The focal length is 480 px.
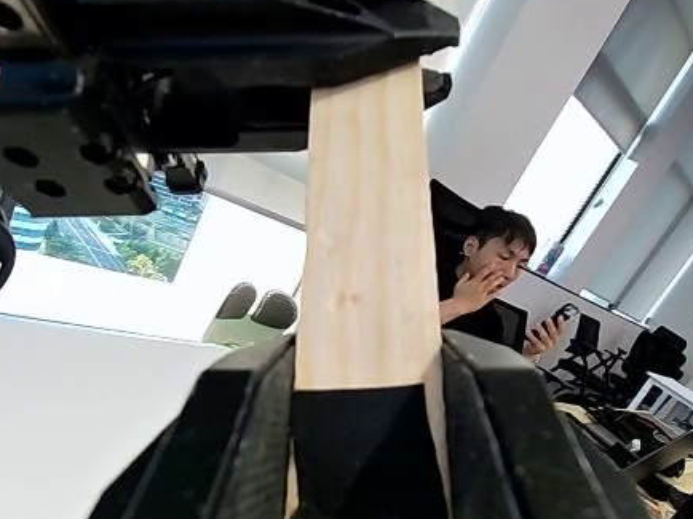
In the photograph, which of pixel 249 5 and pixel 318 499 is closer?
pixel 318 499

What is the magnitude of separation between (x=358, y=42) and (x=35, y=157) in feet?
0.26

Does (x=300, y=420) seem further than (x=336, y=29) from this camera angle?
No

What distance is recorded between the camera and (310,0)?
121mm

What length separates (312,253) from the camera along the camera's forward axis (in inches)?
4.27

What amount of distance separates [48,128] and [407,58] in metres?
0.08

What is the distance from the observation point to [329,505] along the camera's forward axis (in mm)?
86

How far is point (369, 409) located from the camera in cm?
9.0

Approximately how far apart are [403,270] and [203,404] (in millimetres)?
52

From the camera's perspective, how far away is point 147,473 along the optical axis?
0.195ft

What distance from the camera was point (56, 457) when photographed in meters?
0.43

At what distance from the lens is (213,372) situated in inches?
2.99

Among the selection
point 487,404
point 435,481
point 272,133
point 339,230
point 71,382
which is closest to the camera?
point 487,404

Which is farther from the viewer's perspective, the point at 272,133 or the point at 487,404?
the point at 272,133

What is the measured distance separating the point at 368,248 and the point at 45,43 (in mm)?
75

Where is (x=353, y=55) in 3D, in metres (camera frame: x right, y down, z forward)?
(0.002, -0.048, 0.122)

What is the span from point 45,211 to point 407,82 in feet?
0.32

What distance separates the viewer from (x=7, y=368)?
0.51 metres

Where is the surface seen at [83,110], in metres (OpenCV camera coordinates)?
(-0.052, -0.029, 0.103)

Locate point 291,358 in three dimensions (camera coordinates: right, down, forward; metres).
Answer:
(-0.011, 0.019, 0.093)

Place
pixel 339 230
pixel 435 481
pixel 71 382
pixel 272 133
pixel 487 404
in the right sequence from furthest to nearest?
1. pixel 71 382
2. pixel 272 133
3. pixel 339 230
4. pixel 435 481
5. pixel 487 404

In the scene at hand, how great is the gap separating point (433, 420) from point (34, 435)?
0.48 meters

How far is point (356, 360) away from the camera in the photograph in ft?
0.31
